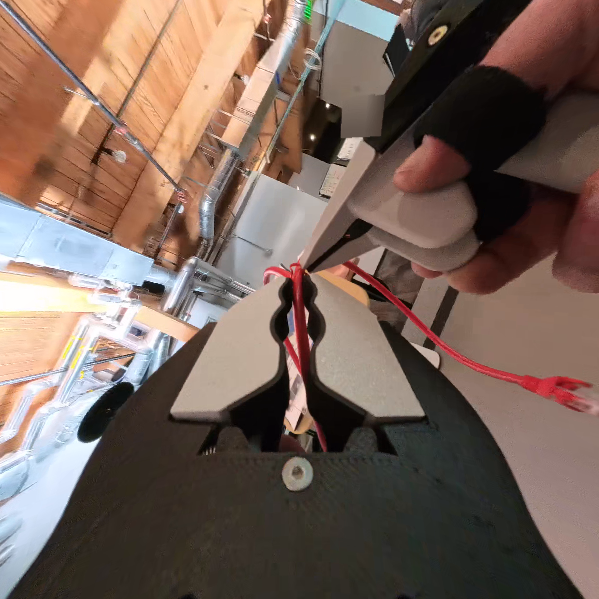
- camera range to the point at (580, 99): 0.07 m
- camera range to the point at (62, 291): 2.11 m
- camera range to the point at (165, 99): 2.89 m
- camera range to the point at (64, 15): 1.79 m
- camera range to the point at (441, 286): 0.57 m
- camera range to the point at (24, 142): 1.74 m
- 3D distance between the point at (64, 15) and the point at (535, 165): 3.15 m
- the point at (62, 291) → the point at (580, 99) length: 2.91 m
